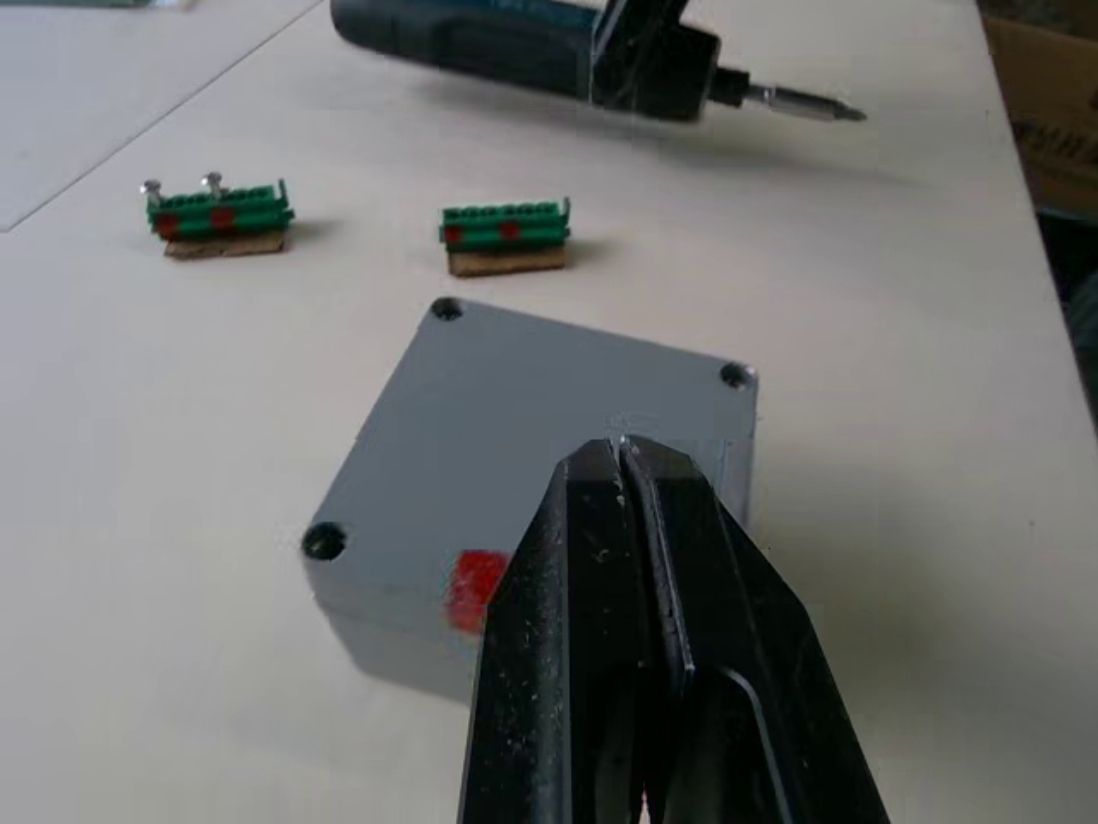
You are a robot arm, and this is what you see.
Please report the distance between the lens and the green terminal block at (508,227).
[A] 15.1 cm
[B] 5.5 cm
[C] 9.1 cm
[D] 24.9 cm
D
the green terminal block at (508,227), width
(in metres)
0.017 m.
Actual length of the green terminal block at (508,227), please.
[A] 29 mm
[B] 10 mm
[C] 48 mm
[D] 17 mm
C
